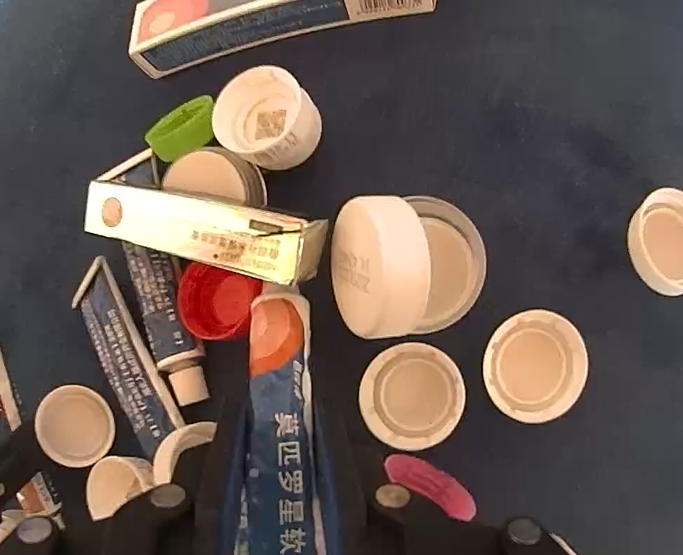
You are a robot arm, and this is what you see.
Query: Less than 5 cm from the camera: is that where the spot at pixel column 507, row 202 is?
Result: No.
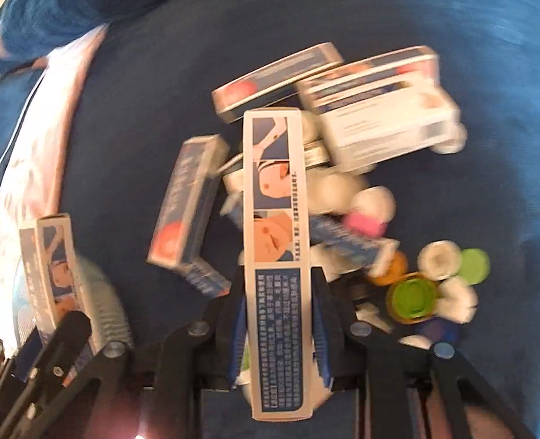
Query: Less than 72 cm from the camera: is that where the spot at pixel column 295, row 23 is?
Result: Yes.
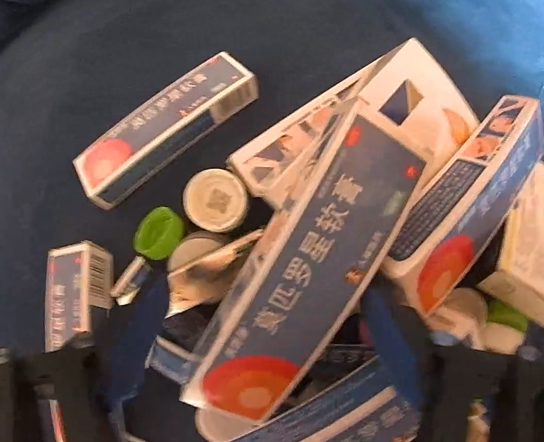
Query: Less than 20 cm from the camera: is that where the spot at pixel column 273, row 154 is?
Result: Yes.
